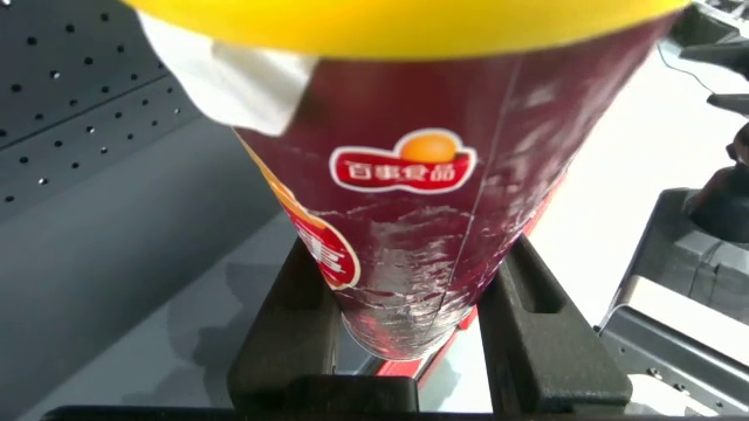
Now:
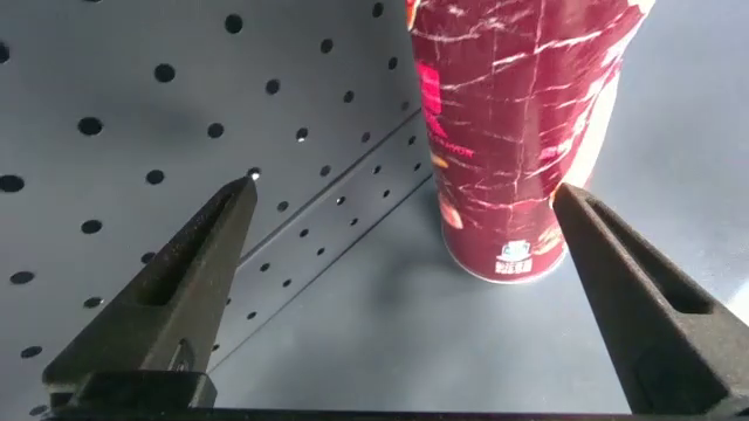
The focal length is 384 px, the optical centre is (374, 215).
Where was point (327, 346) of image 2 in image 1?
[154, 172]
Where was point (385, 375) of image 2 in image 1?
[190, 183]
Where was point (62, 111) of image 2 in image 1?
out of view
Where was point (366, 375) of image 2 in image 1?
[178, 183]
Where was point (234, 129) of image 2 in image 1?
[115, 19]
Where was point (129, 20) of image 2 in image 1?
out of view
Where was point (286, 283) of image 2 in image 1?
[129, 137]
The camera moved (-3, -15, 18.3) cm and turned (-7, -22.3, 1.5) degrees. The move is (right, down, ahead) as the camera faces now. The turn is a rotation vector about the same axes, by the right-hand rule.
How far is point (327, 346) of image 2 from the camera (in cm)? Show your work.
In image 1: (154, 172)
Lens distortion: small
Without the rotation = (154, 172) rotated by (7, 22.3, -1.5) degrees = (320, 135)
Disparity in y = 135 - 346 = -211 px
Pixels from centre = 135 - 215 = -80 px
Depth = (focal length * move down - pixels from centre * move ahead) / disparity = (384 * (-15) - (-80) * 18.3) / (-211) = (-5760 - (-1464)) / (-211) = -4296 / (-211) = 20.4 cm
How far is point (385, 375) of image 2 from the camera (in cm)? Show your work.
In image 1: (190, 183)
Lens distortion: small
Without the rotation = (190, 183) rotated by (7, 22.3, -1.5) degrees = (349, 143)
Disparity in y = 143 - 375 = -232 px
Pixels from centre = 143 - 215 = -72 px
Depth = (focal length * move down - pixels from centre * move ahead) / disparity = (384 * (-15) - (-72) * 18.3) / (-232) = (-5760 - (-1317.6)) / (-232) = -4442.4 / (-232) = 19.1 cm
